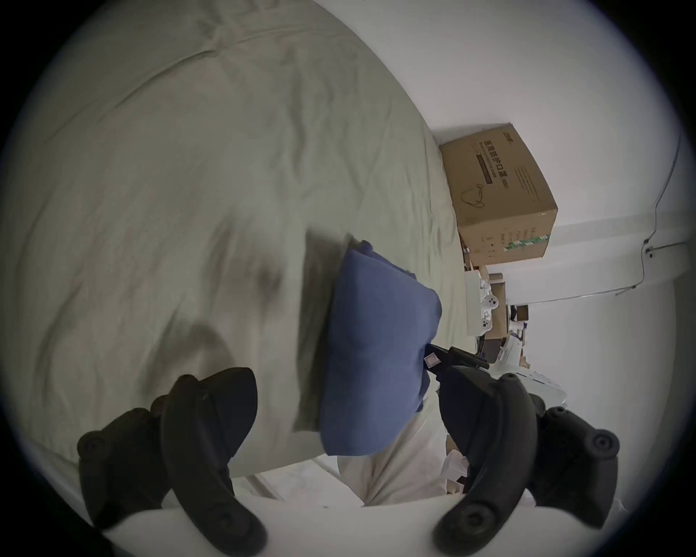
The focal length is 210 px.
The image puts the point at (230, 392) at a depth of 2.6 in.
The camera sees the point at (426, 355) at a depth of 10.5 in.
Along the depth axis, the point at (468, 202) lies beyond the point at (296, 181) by 25.8 in.
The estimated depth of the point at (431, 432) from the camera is 14.0 in.
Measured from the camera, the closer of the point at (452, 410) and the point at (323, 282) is the point at (452, 410).
